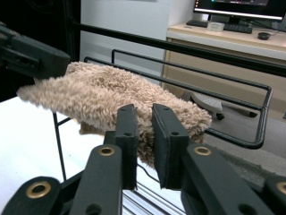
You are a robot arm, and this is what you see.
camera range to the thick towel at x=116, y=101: 0.114 m
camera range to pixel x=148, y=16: 1.353 m
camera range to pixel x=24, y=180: 0.367 m
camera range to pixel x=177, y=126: 0.081 m
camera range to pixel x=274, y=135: 1.639 m
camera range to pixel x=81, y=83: 0.142 m
